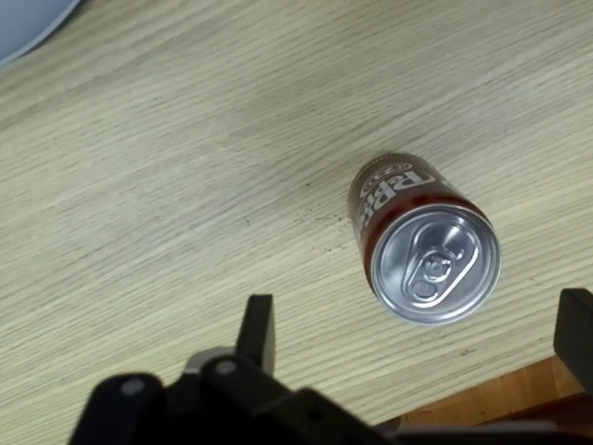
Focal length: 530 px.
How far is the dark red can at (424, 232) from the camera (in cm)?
21.3
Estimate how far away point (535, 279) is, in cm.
33.7
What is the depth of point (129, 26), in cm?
28.1
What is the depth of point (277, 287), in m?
0.338
